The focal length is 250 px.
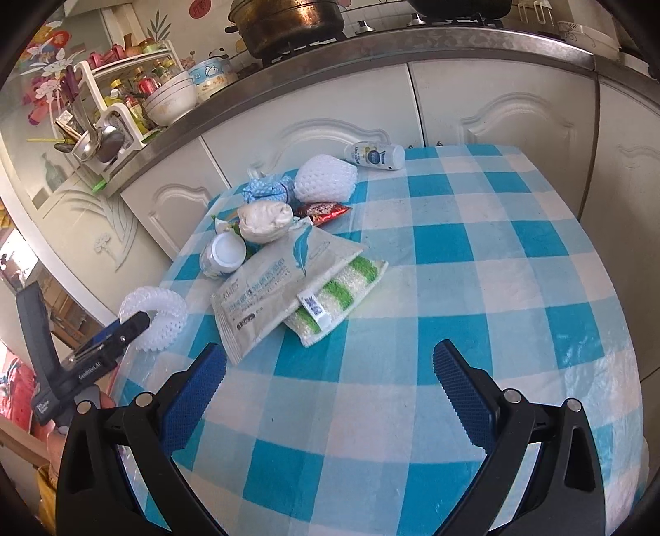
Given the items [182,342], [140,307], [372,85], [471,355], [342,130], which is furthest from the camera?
[342,130]

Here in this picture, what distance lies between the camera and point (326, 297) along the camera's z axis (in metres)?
0.20

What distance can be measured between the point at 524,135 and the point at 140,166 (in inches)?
32.64

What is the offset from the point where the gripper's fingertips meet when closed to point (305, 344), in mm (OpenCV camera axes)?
(-20, 15, 50)

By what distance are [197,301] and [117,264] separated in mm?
620

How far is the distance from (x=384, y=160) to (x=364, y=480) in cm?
36.1

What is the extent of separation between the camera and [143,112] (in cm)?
42.4

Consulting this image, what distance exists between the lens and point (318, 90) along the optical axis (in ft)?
1.10

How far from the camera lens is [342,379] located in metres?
0.18

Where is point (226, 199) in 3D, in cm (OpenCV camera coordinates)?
(-21.5, -14.9, 47.3)

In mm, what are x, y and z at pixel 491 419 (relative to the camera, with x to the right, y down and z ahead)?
(49, 45, 57)

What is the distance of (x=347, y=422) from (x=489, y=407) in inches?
4.60

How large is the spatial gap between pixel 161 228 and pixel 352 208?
63.6 centimetres

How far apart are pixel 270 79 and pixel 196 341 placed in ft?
1.27

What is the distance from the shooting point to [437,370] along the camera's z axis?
4.11 inches

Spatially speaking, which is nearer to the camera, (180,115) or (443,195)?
(443,195)

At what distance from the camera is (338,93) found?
338 mm

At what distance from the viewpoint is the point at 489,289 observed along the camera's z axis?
0.18m

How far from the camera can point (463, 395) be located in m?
0.08

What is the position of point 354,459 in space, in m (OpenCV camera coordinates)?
(0.015, 0.122, 0.134)

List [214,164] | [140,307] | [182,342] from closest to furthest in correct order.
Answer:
[140,307] → [182,342] → [214,164]

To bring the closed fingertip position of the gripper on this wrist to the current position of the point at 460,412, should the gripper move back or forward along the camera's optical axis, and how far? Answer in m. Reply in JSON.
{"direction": "back", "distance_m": 0.051}

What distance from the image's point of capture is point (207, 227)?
415 millimetres

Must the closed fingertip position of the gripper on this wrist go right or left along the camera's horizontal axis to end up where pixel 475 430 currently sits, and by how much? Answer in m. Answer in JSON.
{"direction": "right", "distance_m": 0.048}

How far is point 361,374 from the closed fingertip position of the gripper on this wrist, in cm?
6.2

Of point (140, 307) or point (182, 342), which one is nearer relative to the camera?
point (140, 307)

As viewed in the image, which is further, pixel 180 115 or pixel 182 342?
pixel 180 115
